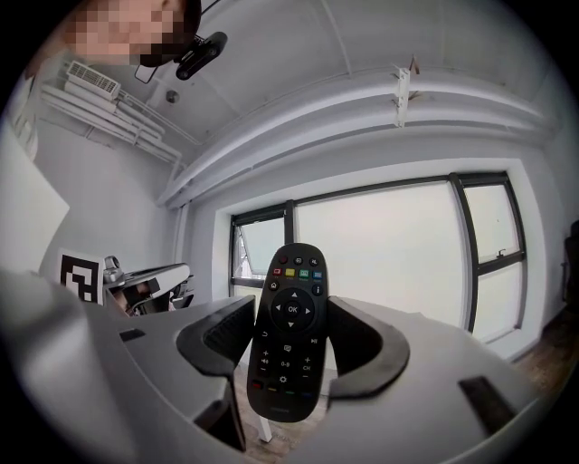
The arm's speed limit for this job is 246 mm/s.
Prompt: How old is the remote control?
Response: I can't tell the remote control's age from the photo.

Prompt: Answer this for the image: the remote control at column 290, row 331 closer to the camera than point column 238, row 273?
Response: yes

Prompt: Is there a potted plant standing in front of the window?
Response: No, there is no potted plant in front of the window.

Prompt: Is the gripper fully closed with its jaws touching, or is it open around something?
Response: Partly open, around an object.

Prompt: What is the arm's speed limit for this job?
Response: The arm's speed limit is 246 mm/s.

